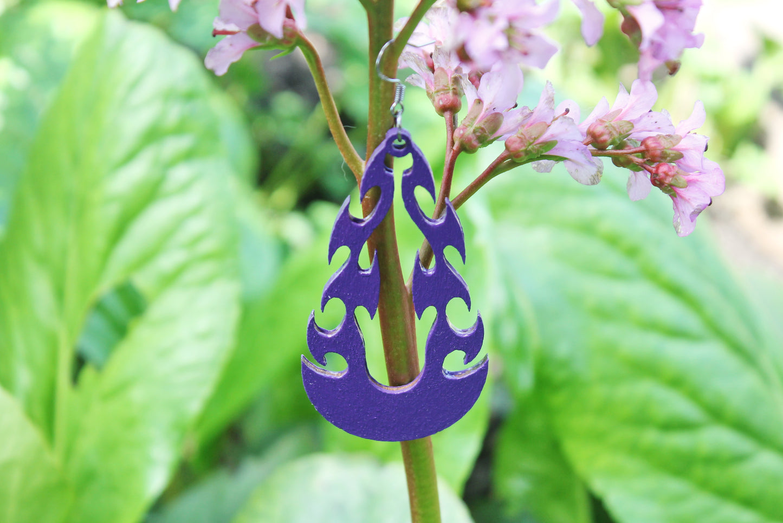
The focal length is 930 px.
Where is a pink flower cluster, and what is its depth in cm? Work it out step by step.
Location: (657, 152)
Opposite edges: (602, 98), (710, 202)
Span in pixels = sqrt((710 - 602)^2 + (202 - 98)^2) = 150 px
Physical span: about 3.2 cm
Distance from the camera = focal length * physical span / span in pixels = 930 * 3.2 / 150 = 19.8 cm
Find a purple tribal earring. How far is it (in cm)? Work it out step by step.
Location: (364, 288)
Opposite edges: (389, 40), (392, 438)
Span in pixels = sqrt((392 - 389)^2 + (438 - 40)^2) = 398 px
Physical span: about 8.7 cm
Distance from the camera = focal length * physical span / span in pixels = 930 * 8.7 / 398 = 20.3 cm
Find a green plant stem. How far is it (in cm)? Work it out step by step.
Location: (331, 107)
Opposite edges: (300, 33), (359, 181)
Span in pixels = sqrt((359 - 300)^2 + (181 - 33)^2) = 159 px
Physical span: about 3.3 cm
Distance from the camera = focal length * physical span / span in pixels = 930 * 3.3 / 159 = 19.3 cm
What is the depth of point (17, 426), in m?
0.293
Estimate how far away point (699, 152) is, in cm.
19.6
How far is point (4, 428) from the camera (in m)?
0.290
